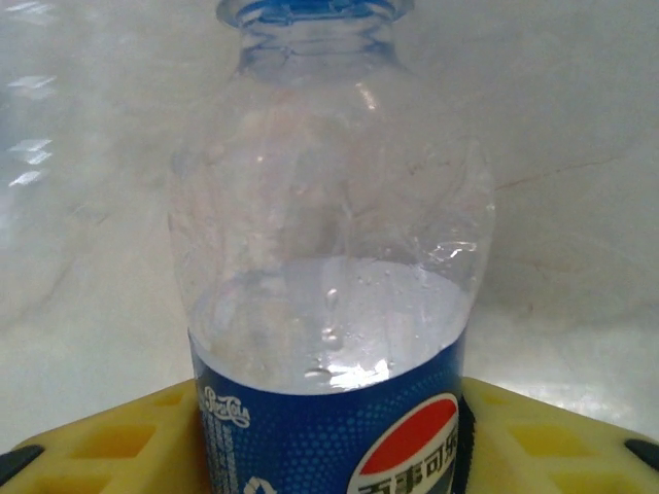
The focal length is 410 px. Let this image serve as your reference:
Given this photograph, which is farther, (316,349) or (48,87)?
(48,87)

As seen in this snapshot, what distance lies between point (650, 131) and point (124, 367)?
0.211 meters

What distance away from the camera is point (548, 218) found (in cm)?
10.1

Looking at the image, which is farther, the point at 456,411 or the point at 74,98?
the point at 74,98

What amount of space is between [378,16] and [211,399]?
97mm

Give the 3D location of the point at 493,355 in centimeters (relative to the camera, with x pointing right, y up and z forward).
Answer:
(4.9, -3.1, 11.6)

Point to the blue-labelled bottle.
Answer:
(330,257)

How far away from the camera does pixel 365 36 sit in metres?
0.106

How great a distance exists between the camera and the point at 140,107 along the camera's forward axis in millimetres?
143

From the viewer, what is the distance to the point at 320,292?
0.071 m

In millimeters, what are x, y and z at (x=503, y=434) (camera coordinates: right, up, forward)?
(29, -30, 65)

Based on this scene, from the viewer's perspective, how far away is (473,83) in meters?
0.099

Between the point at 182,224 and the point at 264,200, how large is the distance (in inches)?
1.50

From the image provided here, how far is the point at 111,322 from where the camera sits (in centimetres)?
18.4

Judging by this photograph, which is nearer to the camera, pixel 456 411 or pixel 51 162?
pixel 456 411

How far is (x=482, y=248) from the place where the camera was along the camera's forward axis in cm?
10.9

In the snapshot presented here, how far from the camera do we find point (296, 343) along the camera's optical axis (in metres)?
0.065

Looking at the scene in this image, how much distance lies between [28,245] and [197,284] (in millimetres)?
106
